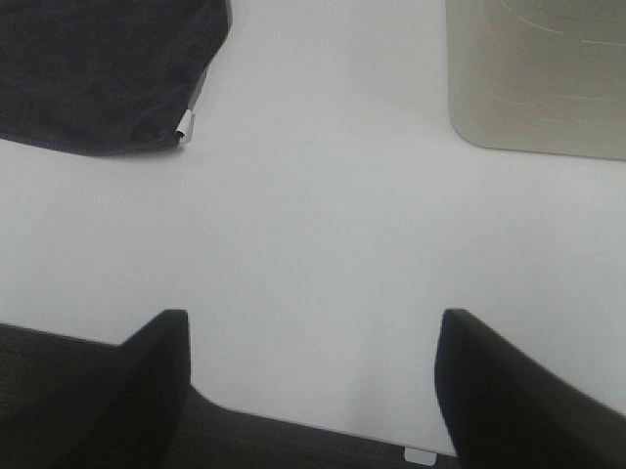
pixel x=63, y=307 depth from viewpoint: 325 millimetres
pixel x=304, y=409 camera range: 303 millimetres
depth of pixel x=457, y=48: 382 millimetres
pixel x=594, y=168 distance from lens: 384 millimetres
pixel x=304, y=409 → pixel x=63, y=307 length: 172 millimetres
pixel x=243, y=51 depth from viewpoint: 418 millimetres
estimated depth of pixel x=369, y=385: 310 millimetres
